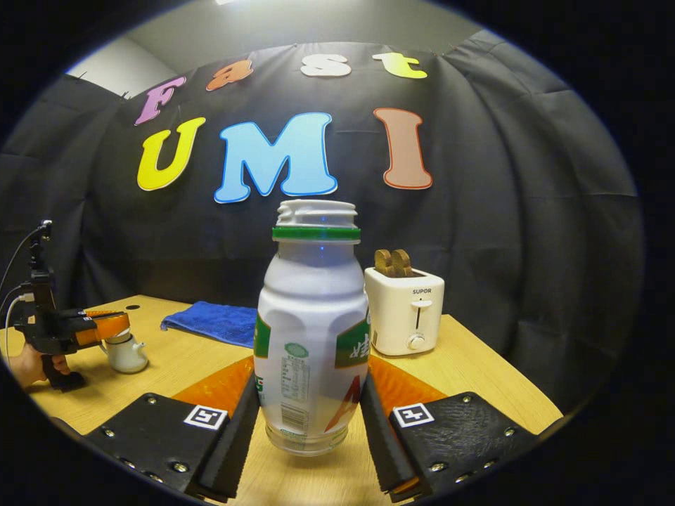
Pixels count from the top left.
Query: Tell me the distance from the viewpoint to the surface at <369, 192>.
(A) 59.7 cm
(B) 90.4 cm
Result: A
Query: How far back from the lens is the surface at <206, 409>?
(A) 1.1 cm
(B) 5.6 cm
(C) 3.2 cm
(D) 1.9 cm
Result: B
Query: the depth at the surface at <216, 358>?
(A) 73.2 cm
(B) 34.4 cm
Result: B
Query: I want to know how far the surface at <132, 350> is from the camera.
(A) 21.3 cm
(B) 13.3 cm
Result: A
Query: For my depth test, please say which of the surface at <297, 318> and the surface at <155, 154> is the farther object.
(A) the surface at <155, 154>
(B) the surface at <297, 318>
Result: A
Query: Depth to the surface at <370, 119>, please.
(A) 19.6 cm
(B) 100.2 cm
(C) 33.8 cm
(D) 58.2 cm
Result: D
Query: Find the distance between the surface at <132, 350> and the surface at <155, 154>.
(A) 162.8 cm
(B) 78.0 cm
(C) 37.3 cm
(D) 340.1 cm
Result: B
